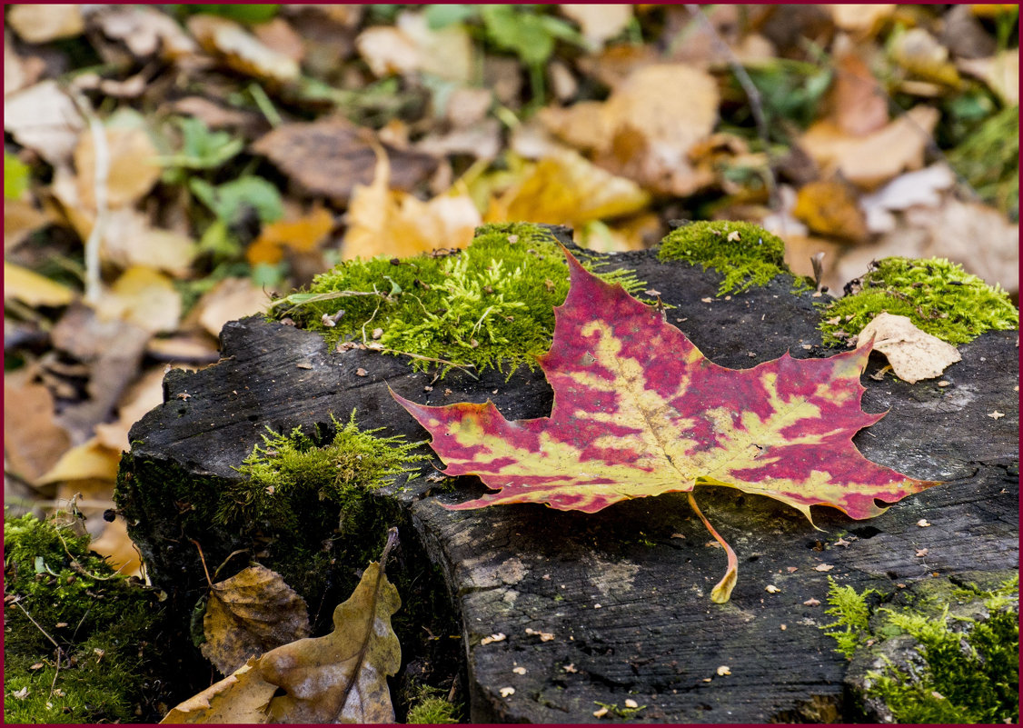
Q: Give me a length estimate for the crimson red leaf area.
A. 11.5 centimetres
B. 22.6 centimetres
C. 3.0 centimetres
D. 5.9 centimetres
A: A.
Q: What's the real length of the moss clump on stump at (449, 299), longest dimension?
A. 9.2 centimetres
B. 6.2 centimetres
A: A.
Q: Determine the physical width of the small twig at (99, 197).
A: 0.4 centimetres
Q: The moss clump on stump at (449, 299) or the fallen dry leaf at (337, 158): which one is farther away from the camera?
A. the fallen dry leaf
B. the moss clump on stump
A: A.
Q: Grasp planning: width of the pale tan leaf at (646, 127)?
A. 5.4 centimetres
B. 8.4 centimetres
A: A.
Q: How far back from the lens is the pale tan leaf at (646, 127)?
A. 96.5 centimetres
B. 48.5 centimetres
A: B.
